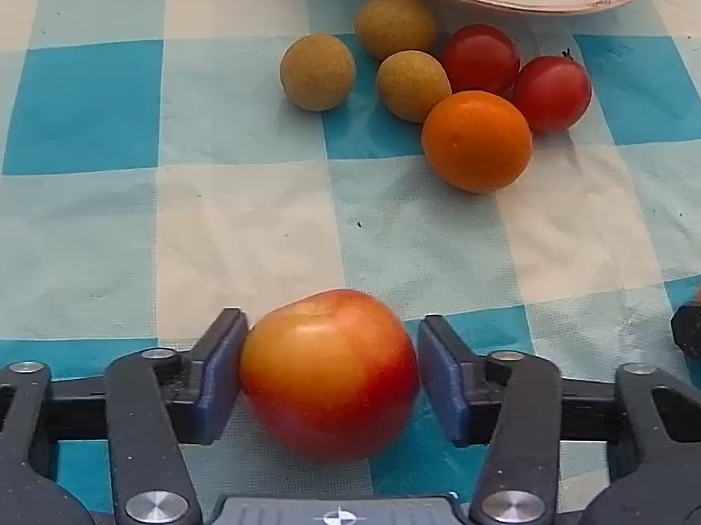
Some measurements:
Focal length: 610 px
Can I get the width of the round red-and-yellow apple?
Approximately 3.9 cm.

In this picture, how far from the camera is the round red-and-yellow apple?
Approximately 12.2 cm.

